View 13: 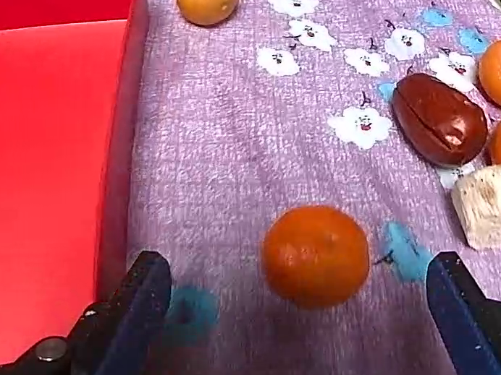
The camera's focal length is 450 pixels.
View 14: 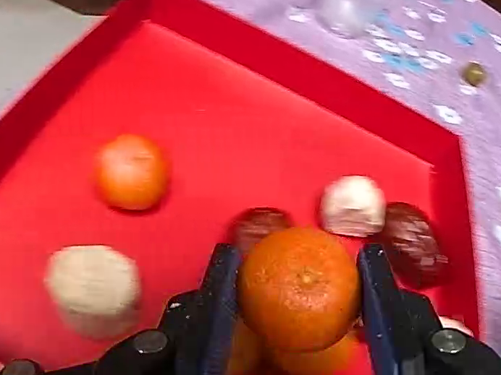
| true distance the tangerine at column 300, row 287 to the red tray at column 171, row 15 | 22.5 cm |
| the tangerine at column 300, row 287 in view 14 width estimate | 3.3 cm |
